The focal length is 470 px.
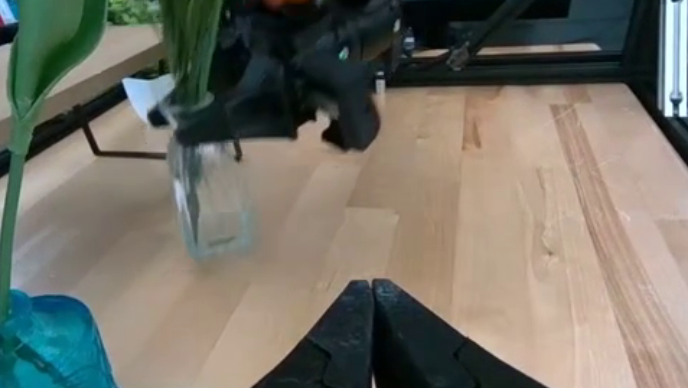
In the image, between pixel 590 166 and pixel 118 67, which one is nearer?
pixel 118 67

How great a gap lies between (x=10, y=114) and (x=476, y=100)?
0.498 metres

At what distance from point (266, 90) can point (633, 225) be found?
28.8 centimetres

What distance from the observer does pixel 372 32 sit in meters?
0.353

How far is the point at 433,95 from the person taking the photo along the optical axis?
622 millimetres

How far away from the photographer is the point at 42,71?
0.466 ft

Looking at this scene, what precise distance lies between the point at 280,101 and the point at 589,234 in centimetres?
24.4

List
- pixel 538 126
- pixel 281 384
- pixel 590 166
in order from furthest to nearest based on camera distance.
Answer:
pixel 538 126 → pixel 590 166 → pixel 281 384

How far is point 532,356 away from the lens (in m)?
0.264

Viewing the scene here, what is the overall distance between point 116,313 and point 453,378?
0.317 meters

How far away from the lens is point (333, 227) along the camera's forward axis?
38.8cm

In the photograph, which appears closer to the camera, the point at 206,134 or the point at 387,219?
the point at 206,134

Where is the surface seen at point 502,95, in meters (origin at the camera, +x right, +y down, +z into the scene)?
(0.195, -0.121, 0.601)

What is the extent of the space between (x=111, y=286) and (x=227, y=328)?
0.113 metres

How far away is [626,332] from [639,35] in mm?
433

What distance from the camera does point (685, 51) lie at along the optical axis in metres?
0.519

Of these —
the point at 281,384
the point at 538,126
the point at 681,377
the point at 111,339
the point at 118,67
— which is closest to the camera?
the point at 281,384

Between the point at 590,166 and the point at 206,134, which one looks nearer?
the point at 206,134

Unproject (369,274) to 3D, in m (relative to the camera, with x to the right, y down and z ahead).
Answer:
(0.018, 0.058, 0.333)

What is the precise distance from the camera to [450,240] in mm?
361

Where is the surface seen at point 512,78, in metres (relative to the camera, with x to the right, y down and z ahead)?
(0.217, -0.148, 0.629)

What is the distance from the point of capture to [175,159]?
12.73 inches

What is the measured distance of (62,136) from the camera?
61.9 centimetres
